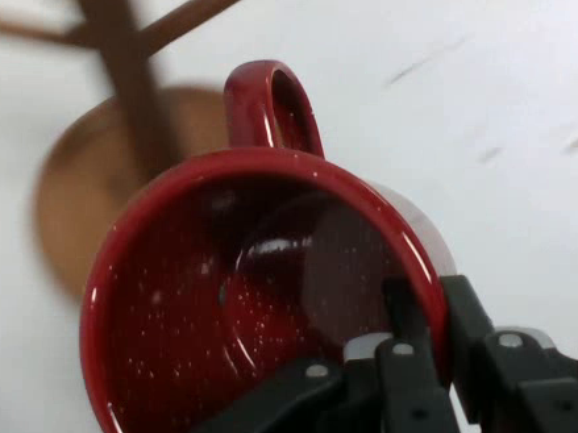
Q: How much distance separates the camera from the surface at (x=348, y=105)? Roughly is fine.
A: 0.45 m
Q: Going by depth from the camera, is the surface at (x=252, y=352) the nearer one relative to the surface at (x=436, y=278)?
A: no
Q: Checking: how far is the surface at (x=212, y=316) from my camera right now? Roughly is fine.
A: 0.25 m
